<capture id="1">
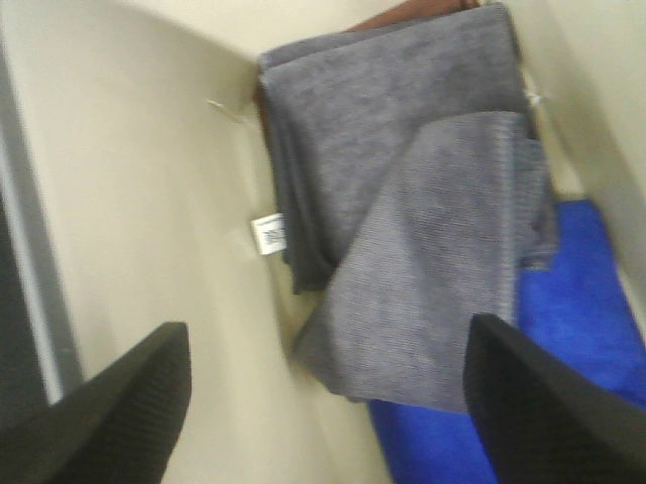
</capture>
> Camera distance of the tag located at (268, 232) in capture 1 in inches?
14.4 inches.
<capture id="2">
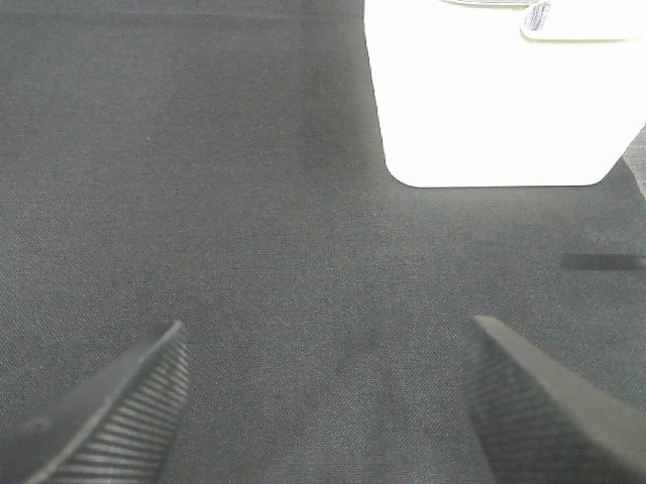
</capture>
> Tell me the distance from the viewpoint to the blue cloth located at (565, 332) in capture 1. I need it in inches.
12.1 inches.
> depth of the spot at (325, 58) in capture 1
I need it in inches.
14.1 inches.
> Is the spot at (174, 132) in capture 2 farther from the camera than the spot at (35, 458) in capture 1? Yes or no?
Yes.
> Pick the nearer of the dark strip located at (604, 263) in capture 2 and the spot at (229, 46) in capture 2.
The dark strip located at (604, 263) in capture 2.
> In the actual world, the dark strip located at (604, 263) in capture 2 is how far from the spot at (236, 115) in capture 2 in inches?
14.8 inches.
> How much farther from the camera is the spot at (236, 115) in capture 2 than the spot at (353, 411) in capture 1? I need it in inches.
7.7 inches.
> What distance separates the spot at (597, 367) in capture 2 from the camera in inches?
14.6 inches.
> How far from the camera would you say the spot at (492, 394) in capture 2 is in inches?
4.2 inches.
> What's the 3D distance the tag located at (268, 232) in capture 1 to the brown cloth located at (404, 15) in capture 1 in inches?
7.1 inches.
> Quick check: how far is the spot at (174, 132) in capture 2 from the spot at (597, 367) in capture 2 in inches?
17.0 inches.
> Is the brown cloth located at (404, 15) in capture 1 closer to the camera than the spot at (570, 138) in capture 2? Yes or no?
Yes.
